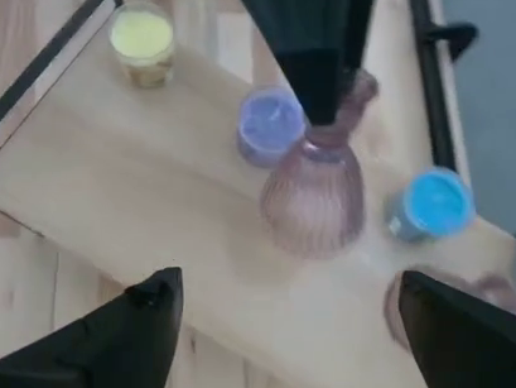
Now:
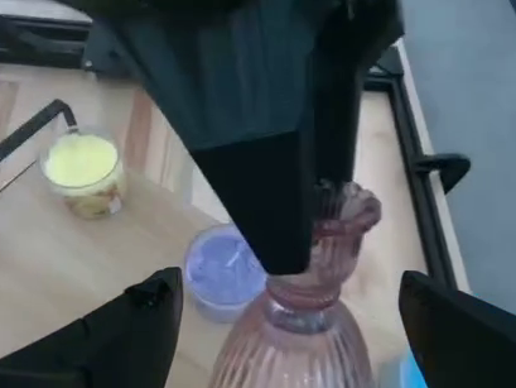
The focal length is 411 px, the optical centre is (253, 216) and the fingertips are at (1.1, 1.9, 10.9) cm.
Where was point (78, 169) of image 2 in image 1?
[140, 43]
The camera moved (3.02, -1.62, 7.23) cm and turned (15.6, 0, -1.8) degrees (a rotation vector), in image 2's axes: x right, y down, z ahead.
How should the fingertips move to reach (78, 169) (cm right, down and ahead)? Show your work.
Same point in image 1: (140, 43)
Lens distortion: small
Without the rotation = (140, 43) rotated by (-15.6, 0, 1.8) degrees = (152, 161)
Parallax in x = 152 - 78 = 74 px
Pixels from centre = 152 - 253 = -101 px
Depth = (focal length · move right - pixels from centre · move ahead) / parallax = (411 · 3.02 - (-101) · 7.23) / 74 = (1241.22 - (-730.23)) / 74 = 1971.45 / 74 = 26.6 cm
Right of the camera = (x - centre x) · depth / focal length = (78 - 253) · 26.6 / 411 = -11.3 cm
Down from the camera = (y - centre y) · depth / focal length = (169 - 216) · 26.6 / 411 = -3.0 cm
Offset = (right, down, depth) - fingertips = (-11.3, -3.0, 26.6) - (1.1, 1.9, 10.9) = (-12.4, -4.9, 15.7) cm
Would the fingertips close on that exact spot? no
